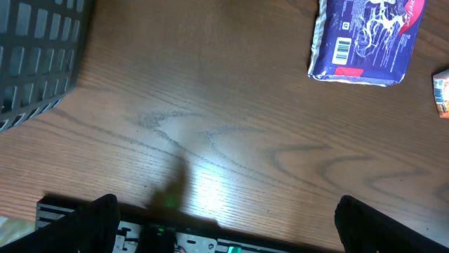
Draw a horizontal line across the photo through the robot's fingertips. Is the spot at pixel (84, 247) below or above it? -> The spot at pixel (84, 247) appears below the robot's fingertips in the photo.
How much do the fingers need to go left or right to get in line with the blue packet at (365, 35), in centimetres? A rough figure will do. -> Just about 19 cm to the right.
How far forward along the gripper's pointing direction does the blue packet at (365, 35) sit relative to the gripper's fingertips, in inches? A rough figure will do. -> Approximately 10 in.
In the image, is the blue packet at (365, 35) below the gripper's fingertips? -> No.
